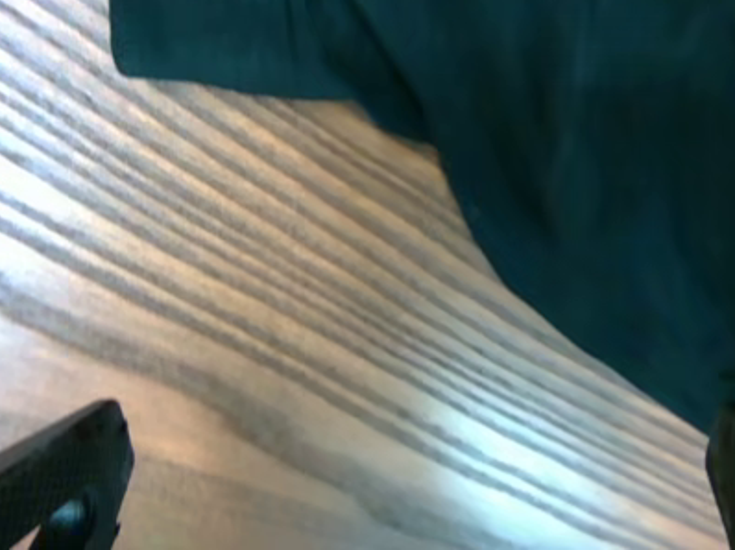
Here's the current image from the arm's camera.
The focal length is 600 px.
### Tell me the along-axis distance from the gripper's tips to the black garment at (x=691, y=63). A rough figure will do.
12 centimeters

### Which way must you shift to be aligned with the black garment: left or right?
right

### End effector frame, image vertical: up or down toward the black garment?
up

